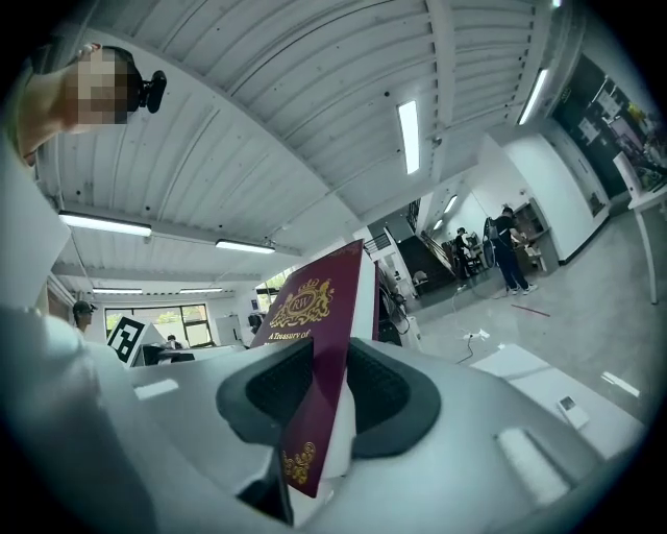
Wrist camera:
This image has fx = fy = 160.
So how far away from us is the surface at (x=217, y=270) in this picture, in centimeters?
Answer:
365.1
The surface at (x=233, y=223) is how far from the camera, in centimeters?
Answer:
240.1
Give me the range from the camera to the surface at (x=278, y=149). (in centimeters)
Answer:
135.4
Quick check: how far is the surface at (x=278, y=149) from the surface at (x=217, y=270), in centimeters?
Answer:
363.1
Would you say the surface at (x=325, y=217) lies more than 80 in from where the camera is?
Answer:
yes
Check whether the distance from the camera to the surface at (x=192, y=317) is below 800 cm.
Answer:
yes
